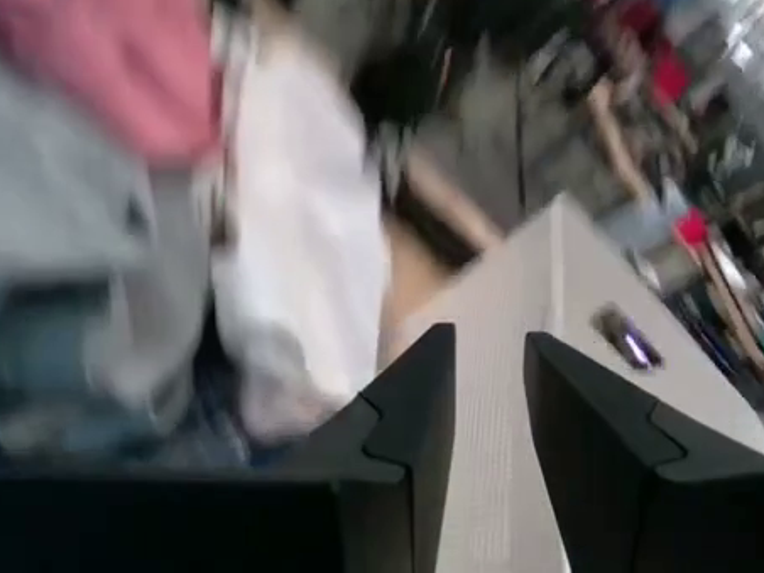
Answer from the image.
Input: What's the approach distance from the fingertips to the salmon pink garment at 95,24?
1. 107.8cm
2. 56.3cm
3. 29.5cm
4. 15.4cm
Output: 4
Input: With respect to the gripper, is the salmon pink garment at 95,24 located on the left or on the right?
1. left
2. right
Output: 1
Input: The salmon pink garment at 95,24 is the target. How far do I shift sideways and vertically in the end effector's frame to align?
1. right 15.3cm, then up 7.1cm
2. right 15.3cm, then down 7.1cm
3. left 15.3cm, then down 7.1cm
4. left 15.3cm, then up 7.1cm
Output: 4
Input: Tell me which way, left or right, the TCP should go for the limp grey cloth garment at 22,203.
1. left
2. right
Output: 1
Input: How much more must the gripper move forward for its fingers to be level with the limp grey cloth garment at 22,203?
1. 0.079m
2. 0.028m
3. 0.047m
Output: 1
